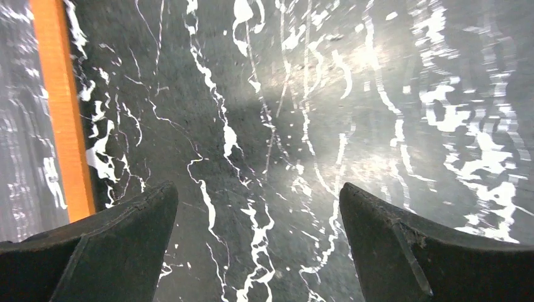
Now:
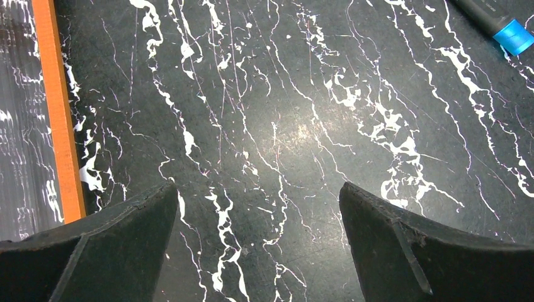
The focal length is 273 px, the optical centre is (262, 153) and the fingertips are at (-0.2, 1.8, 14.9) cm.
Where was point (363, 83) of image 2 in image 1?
[472, 104]
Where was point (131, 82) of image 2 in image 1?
[158, 45]
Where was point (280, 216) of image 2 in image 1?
[325, 245]
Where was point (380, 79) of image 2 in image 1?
[497, 102]
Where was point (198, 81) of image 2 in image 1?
[253, 60]
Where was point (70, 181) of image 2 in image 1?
[75, 165]
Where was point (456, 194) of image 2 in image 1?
out of view
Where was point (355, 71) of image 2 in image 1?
[472, 85]
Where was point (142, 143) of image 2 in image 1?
[168, 131]
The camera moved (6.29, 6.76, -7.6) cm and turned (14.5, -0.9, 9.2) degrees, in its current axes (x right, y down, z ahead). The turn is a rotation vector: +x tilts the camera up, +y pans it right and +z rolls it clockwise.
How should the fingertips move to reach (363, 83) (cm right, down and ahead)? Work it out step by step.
Match in image 1: (472, 104)
Lens distortion: small
With the camera's turn undone = (472, 104) rotated by (-14.5, 0.9, -9.2) degrees = (468, 140)
Disparity in x = 468 - 363 = 105 px
Pixels from centre = 468 - 262 = 206 px
Depth = (focal length · move right - pixels from centre · move ahead) / disparity = (273 · 6.29 - 206 · (-7.6)) / 105 = (1717.17 - (-1565.6)) / 105 = 3282.77 / 105 = 31.3 cm
Right of the camera = (x - centre x) · depth / focal length = (363 - 262) · 31.3 / 273 = 11.6 cm
Down from the camera = (y - centre y) · depth / focal length = (83 - 153) · 31.3 / 273 = -8.0 cm
From the fingertips = (right, down, depth) - fingertips = (11.6, -8.0, 31.3) - (-0.2, 1.8, 14.9) = (11.8, -9.8, 16.4) cm
Would the fingertips close on that exact spot? no
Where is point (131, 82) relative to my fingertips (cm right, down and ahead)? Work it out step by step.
Match in image 1: (158, 45)
Lens distortion: small
With the camera's turn undone = (158, 45) rotated by (-14.5, 0.9, -9.2) degrees = (159, 135)
Disparity in y = 135 - 82 = 53 px
Pixels from centre = 135 - 153 = -18 px
Depth = (focal length · move down - pixels from centre · move ahead) / disparity = (273 · 6.76 - (-18) · (-7.6)) / 53 = (1845.48 - 136.8) / 53 = 1708.68 / 53 = 32.2 cm
Right of the camera = (x - centre x) · depth / focal length = (131 - 262) · 32.2 / 273 = -15.5 cm
Down from the camera = (y - centre y) · depth / focal length = (82 - 153) · 32.2 / 273 = -8.4 cm
From the fingertips = (right, down, depth) - fingertips = (-15.5, -8.4, 32.2) - (-0.2, 1.8, 14.9) = (-15.3, -10.2, 17.3) cm
Would the fingertips close on that exact spot? no
